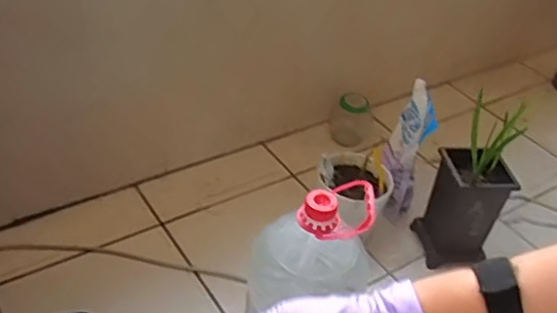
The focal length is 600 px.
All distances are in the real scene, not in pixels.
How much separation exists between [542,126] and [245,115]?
2.449 ft

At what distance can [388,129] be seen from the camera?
1.419 metres

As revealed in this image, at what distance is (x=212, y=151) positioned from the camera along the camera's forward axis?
4.353 ft

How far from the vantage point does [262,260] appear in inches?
30.46

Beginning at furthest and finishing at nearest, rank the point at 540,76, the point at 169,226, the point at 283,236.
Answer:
the point at 540,76
the point at 169,226
the point at 283,236

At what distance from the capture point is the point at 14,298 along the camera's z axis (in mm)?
934

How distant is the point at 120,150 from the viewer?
1234mm

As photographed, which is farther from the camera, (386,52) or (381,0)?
(386,52)

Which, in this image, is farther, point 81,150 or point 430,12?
point 430,12

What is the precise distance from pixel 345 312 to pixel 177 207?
0.789 m

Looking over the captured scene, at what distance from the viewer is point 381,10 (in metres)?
1.815

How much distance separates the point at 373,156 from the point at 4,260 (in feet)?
2.158

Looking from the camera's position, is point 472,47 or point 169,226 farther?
point 472,47

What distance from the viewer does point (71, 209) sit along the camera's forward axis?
3.629ft

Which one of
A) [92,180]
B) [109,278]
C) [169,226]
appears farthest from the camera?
[92,180]

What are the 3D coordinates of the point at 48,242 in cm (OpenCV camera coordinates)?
(-39.8, 14.8, 103.1)

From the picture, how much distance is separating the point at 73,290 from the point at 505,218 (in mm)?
849

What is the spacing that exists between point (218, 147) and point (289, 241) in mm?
592

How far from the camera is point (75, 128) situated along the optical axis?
118.1cm

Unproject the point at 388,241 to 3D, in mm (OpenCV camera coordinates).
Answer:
(208, 160, 1127)

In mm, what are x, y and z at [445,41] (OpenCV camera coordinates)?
(524, -360, 1869)

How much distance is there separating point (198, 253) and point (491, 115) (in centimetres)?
88.4

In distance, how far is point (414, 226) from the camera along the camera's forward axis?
1.175 m
